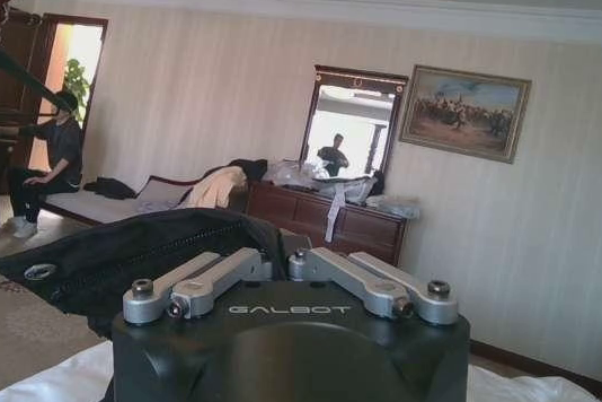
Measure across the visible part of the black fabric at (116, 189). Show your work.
Physical size ~ 46.1 cm
Edges: (92, 181), (136, 196)
Size in the image = sqrt((136 - 92)**2 + (196 - 181)**2) = 46 px
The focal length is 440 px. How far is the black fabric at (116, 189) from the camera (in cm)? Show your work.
Depth = focal length * physical size / size in the image = 440 * 46.1 / 46 = 441.0 cm
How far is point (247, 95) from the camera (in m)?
4.03
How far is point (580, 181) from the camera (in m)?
3.02
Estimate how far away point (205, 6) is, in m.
4.27
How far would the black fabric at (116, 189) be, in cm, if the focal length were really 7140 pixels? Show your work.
Depth = focal length * physical size / size in the image = 7140 * 46.1 / 46 = 7155.5 cm
